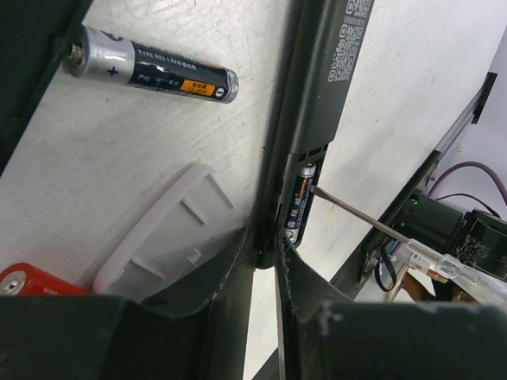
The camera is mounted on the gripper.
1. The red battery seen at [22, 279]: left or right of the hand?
left
